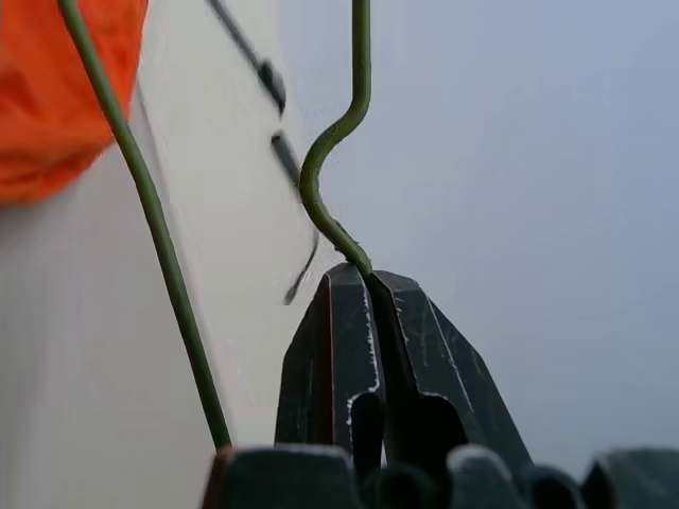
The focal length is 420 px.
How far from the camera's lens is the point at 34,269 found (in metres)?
0.205

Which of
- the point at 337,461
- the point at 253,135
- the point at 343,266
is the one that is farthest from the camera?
the point at 253,135

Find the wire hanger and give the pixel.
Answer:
[336,134]

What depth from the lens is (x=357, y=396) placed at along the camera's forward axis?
0.058 m

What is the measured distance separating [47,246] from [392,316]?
213mm

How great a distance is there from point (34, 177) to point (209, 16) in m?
0.356

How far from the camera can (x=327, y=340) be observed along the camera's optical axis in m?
0.066

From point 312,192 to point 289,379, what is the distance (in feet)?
0.131

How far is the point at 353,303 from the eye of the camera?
0.073 metres

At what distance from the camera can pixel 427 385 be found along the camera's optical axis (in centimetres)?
6.0

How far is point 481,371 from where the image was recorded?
0.064m

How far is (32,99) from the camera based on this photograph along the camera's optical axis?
0.552 ft

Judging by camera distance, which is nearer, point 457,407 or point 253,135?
point 457,407

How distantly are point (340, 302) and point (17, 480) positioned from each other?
0.201m

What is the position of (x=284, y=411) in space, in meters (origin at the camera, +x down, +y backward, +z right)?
(0.023, -0.060, -0.007)

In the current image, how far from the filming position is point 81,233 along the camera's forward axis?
23.6 centimetres

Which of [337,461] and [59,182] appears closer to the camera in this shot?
[337,461]

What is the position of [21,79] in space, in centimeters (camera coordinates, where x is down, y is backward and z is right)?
(-6.9, -16.8, -12.6)
